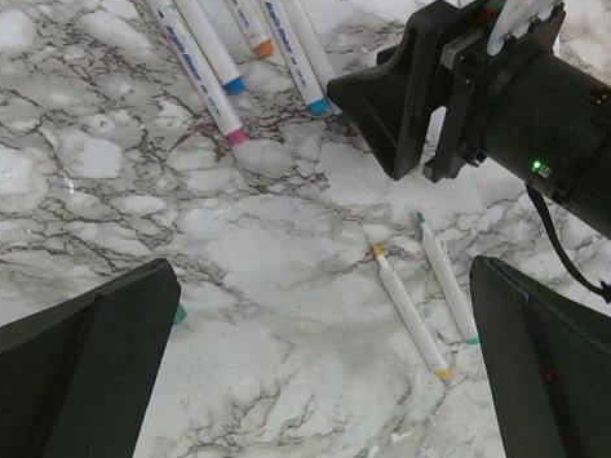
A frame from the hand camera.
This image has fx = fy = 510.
nearer of the spot at column 488, row 9 and the spot at column 575, row 423	spot at column 575, row 423
greater camera distance (the spot at column 207, row 102, the spot at column 452, row 279)	spot at column 452, row 279
more distant: the spot at column 495, row 8 or the spot at column 116, row 334	spot at column 495, row 8
camera-to-spot at column 510, row 245 distance (metres)	0.410
line length the spot at column 207, row 102 to the spot at column 116, row 334 (metres)	0.196
true distance the spot at column 510, row 245 to the spot at column 452, row 279 (metres)	0.081
